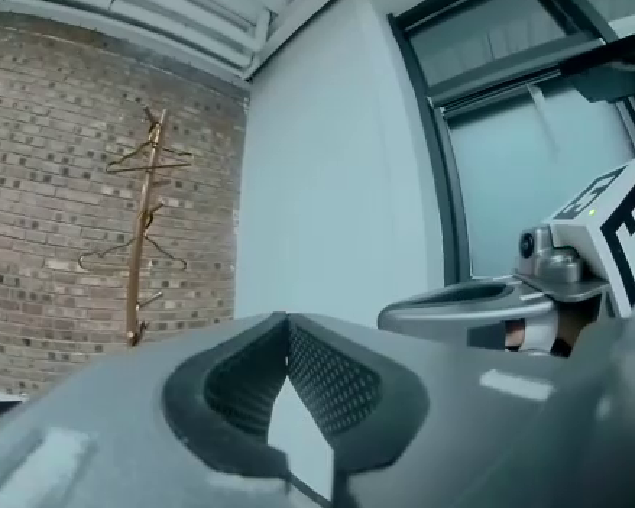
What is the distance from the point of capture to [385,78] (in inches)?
25.69

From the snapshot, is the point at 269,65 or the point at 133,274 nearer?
the point at 133,274

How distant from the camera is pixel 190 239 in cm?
110.7

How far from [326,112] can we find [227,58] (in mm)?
835

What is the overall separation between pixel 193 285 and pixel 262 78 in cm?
153.1

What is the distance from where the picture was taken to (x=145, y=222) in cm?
53.9

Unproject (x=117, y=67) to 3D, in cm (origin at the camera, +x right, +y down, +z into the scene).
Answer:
(-113.9, -104.4, 63.8)

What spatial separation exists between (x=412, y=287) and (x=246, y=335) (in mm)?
624

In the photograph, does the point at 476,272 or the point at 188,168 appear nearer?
the point at 476,272

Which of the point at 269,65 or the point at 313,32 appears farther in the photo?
the point at 269,65

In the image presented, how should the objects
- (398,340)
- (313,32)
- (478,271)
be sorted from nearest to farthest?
1. (398,340)
2. (478,271)
3. (313,32)

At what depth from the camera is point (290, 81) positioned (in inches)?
40.93

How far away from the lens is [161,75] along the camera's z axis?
2.789ft

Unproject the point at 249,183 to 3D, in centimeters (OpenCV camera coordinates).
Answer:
(-42.3, -44.0, 126.8)

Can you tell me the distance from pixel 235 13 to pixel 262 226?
1.527m

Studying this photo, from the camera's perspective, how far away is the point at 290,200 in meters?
1.012

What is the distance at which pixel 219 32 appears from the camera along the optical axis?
2.440 ft

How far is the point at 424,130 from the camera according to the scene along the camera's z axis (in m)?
0.776

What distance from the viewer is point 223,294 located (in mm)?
1277

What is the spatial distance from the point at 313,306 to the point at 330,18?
1.549 metres

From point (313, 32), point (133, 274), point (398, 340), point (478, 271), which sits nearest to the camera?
point (398, 340)

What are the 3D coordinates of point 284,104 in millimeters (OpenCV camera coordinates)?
(-172, -862, 1068)

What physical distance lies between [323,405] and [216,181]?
1385 millimetres
